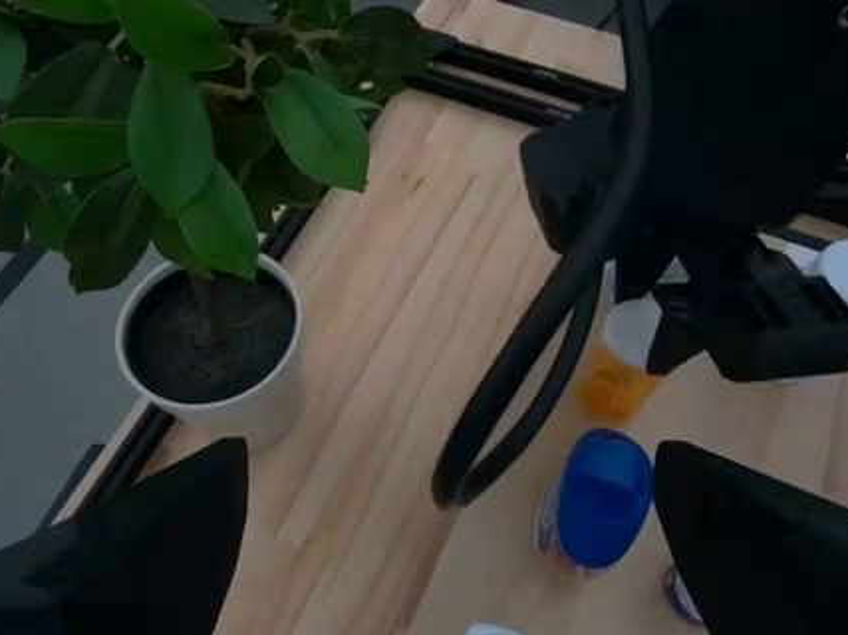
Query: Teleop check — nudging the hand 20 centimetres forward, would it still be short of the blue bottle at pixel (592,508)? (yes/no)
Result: No.
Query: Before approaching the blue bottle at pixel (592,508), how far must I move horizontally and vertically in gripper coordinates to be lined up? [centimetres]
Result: Move 7.6 centimetres to the right and 10.9 centimetres down.
